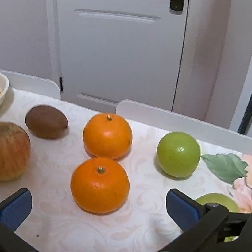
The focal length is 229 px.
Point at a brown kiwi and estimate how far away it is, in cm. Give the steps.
Position in the image: (47, 122)
Opposite edges: (41, 138), (51, 106)
Size in the image = √((51 − 41)² + (138 − 106)²) = 34 px
True size ≈ 4.7 cm
Depth = focal length × true size / size in the image = 229 × 4.7 / 34 = 31.7 cm
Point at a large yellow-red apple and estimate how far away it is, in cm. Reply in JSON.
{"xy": [0, 151], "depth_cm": 21.6}
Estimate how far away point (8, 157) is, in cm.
22.1
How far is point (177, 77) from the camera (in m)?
1.110
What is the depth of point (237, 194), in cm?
23.3
